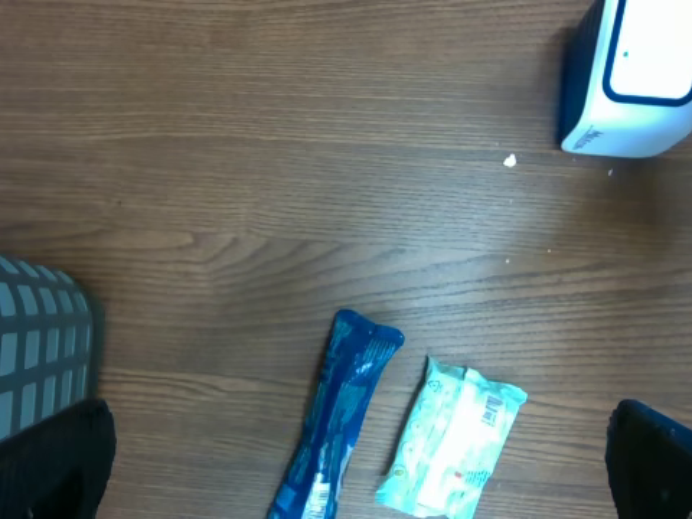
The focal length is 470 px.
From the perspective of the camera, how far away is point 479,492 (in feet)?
1.20

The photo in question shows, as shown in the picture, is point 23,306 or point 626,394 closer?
point 23,306

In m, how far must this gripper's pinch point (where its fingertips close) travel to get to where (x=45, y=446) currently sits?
0.05

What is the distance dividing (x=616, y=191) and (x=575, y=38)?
0.452ft

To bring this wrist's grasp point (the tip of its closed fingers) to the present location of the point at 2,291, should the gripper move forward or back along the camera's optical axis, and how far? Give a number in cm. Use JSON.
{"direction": "forward", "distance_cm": 17.4}

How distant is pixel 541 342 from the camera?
0.40 m

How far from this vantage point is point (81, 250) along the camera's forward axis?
423 millimetres

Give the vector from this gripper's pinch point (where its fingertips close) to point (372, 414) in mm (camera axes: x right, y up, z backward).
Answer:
(22, -100, -309)

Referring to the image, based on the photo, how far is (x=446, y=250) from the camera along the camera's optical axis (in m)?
0.41

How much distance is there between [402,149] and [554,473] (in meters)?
0.31

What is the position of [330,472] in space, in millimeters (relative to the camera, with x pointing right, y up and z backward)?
(-12, -168, -368)

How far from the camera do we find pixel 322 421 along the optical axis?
1.228ft

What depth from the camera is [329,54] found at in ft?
1.40

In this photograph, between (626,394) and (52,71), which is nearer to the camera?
(626,394)

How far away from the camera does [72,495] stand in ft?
0.27

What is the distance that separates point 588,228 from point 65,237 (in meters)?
0.47

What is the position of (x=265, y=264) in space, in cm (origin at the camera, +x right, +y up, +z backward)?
(-7.1, -0.5, -41.6)

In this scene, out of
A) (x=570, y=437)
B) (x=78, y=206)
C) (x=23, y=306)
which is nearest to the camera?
(x=23, y=306)

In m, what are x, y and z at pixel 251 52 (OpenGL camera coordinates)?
(-0.086, 0.189, -0.429)

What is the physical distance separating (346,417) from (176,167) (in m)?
0.26

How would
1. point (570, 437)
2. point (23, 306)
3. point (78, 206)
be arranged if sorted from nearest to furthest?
1. point (23, 306)
2. point (570, 437)
3. point (78, 206)

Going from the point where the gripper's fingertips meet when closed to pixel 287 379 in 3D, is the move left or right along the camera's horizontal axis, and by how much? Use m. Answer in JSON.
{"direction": "left", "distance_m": 0.052}

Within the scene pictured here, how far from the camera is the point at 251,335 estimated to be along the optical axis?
0.41 m

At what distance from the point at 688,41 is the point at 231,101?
1.206 ft

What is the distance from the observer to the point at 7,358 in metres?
0.27

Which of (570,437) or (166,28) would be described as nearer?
(570,437)

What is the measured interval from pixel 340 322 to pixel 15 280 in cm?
23.1
